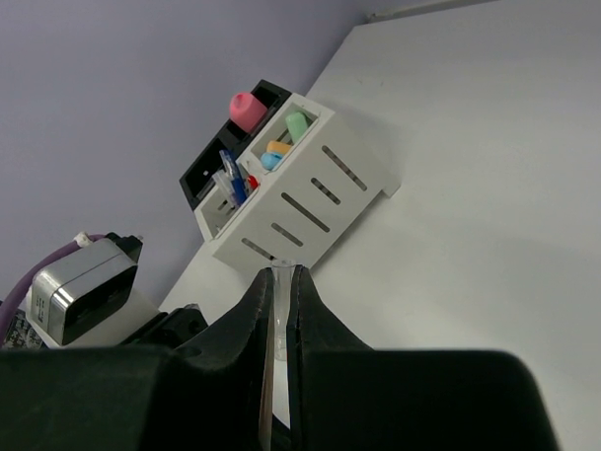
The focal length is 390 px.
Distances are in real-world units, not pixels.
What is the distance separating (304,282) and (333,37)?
0.737 m

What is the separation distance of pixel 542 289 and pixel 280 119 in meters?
0.316

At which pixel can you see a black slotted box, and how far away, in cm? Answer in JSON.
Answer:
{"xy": [201, 173], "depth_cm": 57.8}

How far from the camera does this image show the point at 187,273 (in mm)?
683

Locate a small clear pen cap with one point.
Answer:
(282, 289)

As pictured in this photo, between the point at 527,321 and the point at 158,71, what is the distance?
1.965 ft

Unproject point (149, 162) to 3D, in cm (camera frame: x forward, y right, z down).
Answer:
(64.5, -25.0, -10.5)

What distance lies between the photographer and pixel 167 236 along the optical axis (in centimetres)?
69.7

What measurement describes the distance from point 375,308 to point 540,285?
0.147m

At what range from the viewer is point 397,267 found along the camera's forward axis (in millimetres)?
397

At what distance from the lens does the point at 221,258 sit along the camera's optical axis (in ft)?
1.308

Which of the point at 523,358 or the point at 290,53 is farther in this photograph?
the point at 290,53

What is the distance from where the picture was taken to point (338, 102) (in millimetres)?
644

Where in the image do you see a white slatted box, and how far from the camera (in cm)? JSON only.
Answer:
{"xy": [313, 200], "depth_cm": 41.3}

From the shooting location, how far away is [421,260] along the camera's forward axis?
382mm

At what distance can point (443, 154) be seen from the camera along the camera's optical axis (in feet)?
1.425

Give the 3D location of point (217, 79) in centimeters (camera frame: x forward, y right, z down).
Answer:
(66.4, -14.1, -24.9)

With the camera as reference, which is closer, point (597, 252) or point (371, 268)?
point (597, 252)

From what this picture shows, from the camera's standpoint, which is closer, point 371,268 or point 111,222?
point 371,268

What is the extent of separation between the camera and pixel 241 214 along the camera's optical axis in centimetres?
39.3
